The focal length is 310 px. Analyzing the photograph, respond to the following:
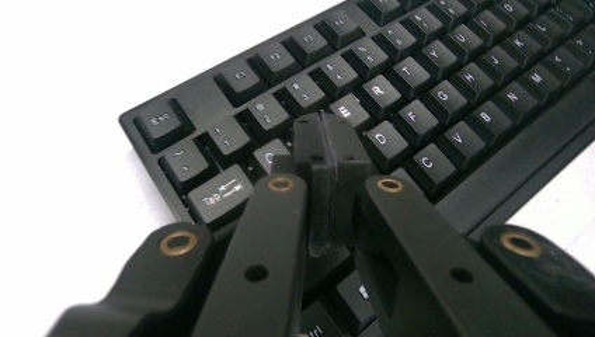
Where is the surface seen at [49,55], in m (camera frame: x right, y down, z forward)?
(-0.126, -0.058, 0.154)

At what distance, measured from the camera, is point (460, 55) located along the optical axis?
0.147m

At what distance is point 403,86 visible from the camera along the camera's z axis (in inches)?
5.41

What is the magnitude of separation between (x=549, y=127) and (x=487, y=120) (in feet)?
0.098

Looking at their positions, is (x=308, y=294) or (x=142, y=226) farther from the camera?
(x=142, y=226)

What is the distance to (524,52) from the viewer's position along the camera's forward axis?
0.483 feet

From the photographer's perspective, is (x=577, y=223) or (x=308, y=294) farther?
(x=577, y=223)

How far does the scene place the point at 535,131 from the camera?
0.134m

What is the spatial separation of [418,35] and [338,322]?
13.4 centimetres

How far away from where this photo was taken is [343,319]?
0.338 feet

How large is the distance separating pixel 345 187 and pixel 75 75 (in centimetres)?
15.1

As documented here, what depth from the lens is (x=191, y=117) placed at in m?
0.126

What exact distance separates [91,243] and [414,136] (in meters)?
0.139

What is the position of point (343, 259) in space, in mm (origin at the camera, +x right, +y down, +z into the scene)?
(16, 32, 106)

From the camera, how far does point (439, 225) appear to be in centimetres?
6.3

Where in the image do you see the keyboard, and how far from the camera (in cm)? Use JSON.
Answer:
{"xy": [449, 90], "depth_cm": 13.6}

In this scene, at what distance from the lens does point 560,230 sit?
0.135 metres

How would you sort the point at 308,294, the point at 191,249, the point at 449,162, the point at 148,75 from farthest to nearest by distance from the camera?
the point at 148,75 > the point at 449,162 > the point at 308,294 > the point at 191,249
